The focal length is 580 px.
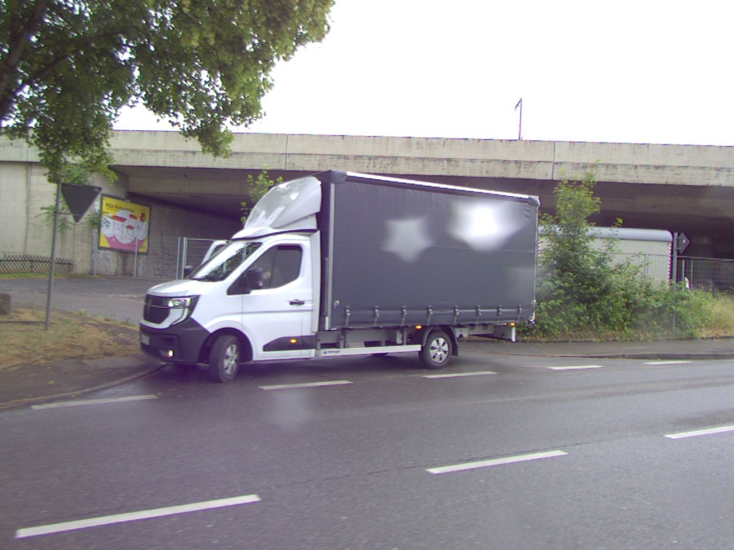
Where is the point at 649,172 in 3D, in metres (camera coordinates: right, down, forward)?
(12.61, -4.47, 27.68)

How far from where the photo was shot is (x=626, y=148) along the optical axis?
27699 millimetres

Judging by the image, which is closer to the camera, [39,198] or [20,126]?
[20,126]

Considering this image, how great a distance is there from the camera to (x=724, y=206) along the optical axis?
30.2 m

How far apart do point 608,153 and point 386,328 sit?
68.6 feet

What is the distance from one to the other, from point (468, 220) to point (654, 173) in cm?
2018

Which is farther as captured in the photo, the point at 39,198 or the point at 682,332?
the point at 39,198

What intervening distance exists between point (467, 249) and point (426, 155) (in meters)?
17.5

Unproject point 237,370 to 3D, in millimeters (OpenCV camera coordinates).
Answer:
(-1967, 1403, 8573)

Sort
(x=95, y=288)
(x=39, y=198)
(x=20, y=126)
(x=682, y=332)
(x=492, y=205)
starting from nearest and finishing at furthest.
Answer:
1. (x=492, y=205)
2. (x=20, y=126)
3. (x=682, y=332)
4. (x=95, y=288)
5. (x=39, y=198)

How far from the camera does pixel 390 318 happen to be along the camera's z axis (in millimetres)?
10093

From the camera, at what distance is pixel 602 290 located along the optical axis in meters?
17.0

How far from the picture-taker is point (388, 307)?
997 cm

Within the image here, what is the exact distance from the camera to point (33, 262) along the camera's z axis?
28.5 metres

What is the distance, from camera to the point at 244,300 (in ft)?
27.8

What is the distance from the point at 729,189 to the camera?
96.2ft

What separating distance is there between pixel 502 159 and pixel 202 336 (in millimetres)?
22234

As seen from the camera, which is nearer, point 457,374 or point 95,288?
point 457,374

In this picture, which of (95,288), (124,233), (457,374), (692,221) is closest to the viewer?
(457,374)

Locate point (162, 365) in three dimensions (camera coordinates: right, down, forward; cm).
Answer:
(-335, 142, 911)

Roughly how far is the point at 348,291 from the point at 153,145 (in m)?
22.5

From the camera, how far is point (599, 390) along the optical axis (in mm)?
8657

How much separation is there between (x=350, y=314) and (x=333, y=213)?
1.65 metres
